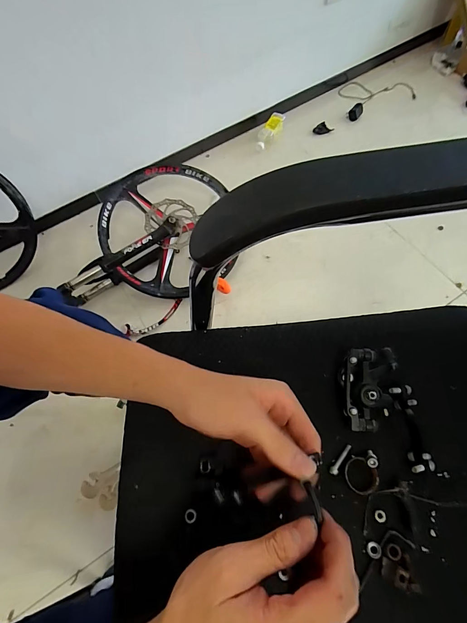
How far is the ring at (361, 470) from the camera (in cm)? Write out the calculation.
Opposite edges: (367, 450), (367, 495)
True size ≈ 4.5 cm
Apparent size = 495 - 450 = 45 px
Focal length ≈ 320 px
Distance = focal length × true size / apparent size = 320 × 4.5 / 45 = 32.0 cm
